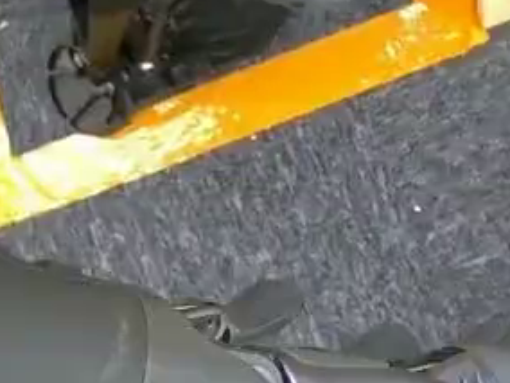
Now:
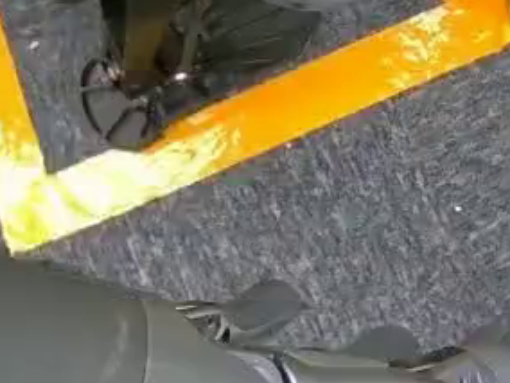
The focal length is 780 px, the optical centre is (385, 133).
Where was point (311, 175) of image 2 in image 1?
[274, 168]
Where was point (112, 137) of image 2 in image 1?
[77, 122]
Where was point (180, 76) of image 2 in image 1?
[146, 65]
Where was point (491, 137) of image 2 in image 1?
[453, 138]
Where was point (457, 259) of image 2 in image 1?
[414, 258]
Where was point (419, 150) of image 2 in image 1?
[382, 148]
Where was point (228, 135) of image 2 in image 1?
[194, 125]
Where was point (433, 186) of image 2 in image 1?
[394, 184]
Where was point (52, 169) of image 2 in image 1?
[17, 151]
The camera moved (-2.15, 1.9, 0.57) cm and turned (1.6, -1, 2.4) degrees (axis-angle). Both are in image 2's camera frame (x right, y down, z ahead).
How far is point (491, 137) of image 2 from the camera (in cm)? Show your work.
In image 1: (453, 138)
Lens distortion: small
With the camera's turn undone = (453, 138) rotated by (-1.6, 1, -2.4) degrees = (467, 157)
Parallax in x = 467 - 491 = -24 px
Pixels from centre = 467 - 385 = 82 px
Depth = (focal length * move right - pixels from centre * move ahead) / parallax = (780 * (-2.15) - 82 * 0.57) / (-24) = (-1677 - 46.74) / (-24) = -1723.74 / (-24) = 71.8 cm
